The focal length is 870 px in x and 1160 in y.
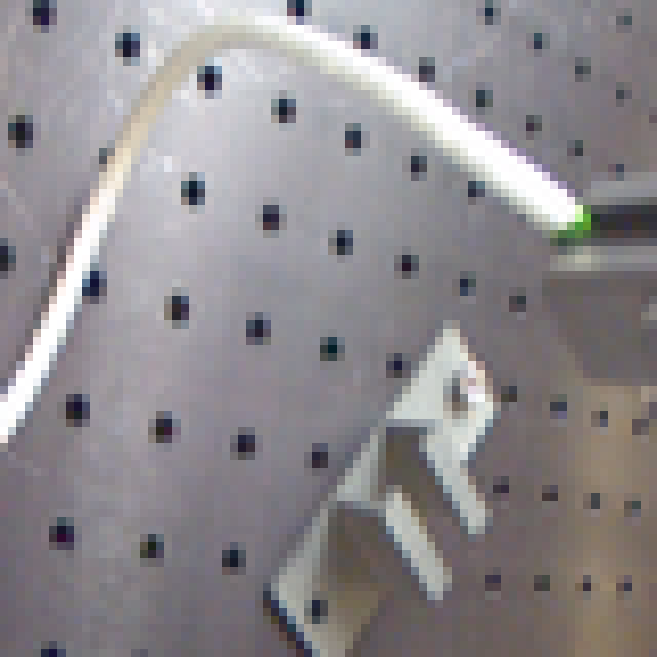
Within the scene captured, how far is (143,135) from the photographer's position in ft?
0.657

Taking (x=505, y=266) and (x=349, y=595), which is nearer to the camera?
(x=349, y=595)

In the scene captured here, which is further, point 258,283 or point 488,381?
point 488,381

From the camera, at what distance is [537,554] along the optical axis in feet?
1.005

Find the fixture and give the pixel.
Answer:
(406,505)

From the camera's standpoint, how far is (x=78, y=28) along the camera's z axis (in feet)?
0.712

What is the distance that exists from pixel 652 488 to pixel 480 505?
126mm

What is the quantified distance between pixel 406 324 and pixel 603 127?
0.114 meters

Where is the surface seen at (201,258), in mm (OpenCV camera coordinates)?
(-35, -14, 237)

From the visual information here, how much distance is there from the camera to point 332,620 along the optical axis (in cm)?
25.5

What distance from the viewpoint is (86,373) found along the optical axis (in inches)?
8.64

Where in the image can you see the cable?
(258,36)

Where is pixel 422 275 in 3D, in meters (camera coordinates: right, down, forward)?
(0.030, -0.013, 0.278)

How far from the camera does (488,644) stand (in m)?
0.294

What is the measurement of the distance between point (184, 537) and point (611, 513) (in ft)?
0.588

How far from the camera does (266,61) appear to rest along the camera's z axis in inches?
9.75

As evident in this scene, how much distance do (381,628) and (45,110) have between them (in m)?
0.155

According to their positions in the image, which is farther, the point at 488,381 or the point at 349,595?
the point at 488,381

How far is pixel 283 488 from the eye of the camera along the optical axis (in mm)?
251
